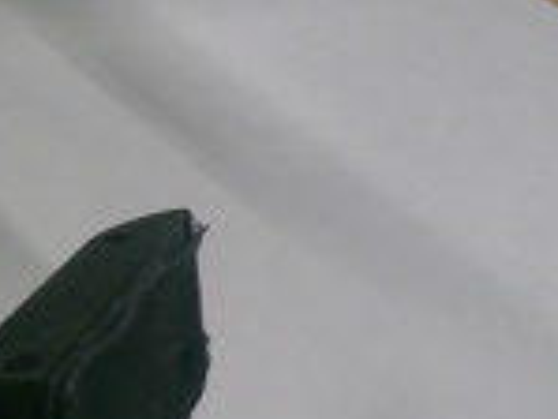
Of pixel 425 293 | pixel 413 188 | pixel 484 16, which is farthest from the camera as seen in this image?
pixel 484 16

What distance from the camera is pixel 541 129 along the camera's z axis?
0.348m

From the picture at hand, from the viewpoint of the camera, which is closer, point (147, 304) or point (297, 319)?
point (147, 304)

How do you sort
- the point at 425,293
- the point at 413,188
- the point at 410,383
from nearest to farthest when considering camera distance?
the point at 410,383
the point at 425,293
the point at 413,188

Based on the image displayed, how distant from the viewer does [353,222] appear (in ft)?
0.874

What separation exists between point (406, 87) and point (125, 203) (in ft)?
0.492

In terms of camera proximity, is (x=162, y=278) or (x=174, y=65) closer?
(x=162, y=278)

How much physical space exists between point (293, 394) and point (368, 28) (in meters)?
0.231

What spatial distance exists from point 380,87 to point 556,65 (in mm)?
124

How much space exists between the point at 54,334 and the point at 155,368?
13 mm

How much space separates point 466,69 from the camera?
37.9 centimetres

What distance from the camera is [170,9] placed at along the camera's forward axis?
0.356m

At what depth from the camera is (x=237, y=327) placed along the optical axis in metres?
0.221

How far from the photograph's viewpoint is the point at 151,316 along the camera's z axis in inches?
3.27

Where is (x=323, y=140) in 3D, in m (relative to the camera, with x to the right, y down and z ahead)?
(0.018, -0.026, 0.302)

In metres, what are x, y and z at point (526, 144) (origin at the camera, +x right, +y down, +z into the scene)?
(0.105, -0.028, 0.335)

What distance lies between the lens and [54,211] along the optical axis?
0.794 feet

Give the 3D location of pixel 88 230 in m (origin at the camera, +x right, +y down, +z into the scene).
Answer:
(-0.051, 0.006, 0.239)

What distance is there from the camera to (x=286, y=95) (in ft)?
1.055

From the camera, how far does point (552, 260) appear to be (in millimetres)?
273

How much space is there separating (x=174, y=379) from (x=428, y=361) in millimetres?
148

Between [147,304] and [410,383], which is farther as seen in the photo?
[410,383]

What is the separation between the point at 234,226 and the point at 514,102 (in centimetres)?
17.2
